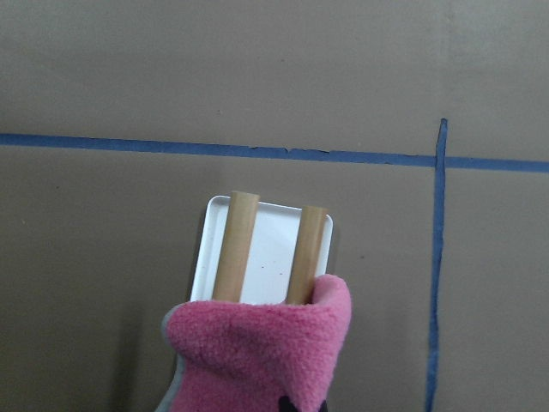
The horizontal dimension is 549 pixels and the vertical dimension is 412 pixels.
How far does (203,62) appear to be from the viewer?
0.348 meters

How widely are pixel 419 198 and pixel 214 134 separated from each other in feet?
0.617

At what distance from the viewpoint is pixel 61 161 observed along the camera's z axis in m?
0.341

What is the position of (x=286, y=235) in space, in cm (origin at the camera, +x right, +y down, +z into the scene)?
(1.0, 2.4, 34.4)

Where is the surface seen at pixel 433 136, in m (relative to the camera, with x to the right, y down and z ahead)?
(0.140, -0.063, 0.352)

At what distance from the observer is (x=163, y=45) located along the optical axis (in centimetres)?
34.7

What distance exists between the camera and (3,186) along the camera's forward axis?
338 millimetres

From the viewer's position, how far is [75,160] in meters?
0.341

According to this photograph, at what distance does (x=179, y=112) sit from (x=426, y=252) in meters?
0.247

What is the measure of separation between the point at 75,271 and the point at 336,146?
0.814 ft

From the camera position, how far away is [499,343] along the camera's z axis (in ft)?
1.139

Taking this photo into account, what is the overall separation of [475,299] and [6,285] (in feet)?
1.319

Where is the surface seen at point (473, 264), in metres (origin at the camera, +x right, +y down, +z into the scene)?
(0.173, 0.049, 0.349)

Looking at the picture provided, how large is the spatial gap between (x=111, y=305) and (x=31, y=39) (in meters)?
0.241

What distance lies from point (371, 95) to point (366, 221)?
11.0 cm

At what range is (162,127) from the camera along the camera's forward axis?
345 mm

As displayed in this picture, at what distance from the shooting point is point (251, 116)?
0.348m

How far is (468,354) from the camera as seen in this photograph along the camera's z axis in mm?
346
